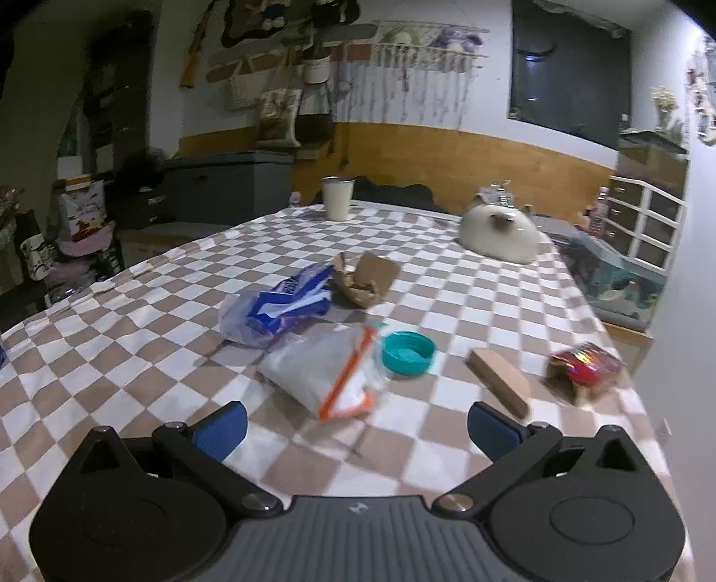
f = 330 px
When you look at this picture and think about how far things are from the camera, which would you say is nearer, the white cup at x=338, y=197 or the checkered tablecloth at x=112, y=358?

the checkered tablecloth

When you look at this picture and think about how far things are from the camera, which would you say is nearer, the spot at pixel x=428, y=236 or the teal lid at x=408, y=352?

the teal lid at x=408, y=352

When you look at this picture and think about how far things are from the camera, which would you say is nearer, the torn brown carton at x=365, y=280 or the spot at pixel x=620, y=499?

the spot at pixel x=620, y=499

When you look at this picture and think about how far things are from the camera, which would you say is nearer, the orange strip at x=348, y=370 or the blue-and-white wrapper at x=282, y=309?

the orange strip

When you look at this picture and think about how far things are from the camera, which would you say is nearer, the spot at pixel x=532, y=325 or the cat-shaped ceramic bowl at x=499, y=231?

the spot at pixel x=532, y=325

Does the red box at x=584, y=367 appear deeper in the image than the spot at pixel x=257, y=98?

no

